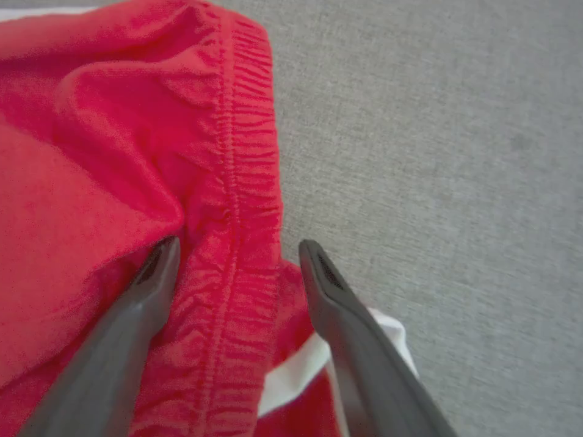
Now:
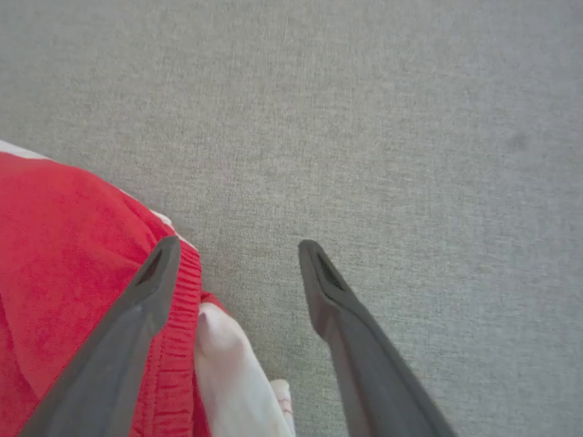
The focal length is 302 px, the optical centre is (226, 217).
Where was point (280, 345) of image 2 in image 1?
hidden
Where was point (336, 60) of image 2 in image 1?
[536, 68]
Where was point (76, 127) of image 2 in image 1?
hidden
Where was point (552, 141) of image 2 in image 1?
out of view
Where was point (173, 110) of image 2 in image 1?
[329, 85]
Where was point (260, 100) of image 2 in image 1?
[443, 97]
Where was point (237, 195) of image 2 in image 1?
[401, 218]
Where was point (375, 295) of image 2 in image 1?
[545, 375]
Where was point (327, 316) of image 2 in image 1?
on the gripper
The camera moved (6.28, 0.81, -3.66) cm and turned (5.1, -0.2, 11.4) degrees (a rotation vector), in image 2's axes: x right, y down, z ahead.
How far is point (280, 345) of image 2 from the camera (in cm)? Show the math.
Match in image 1: hidden, so can't triangulate
Depth ≈ 13.8 cm
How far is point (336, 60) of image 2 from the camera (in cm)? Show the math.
Match in image 1: (536, 68)
Lens distortion: too large to triangulate
Depth ≈ 17.3 cm
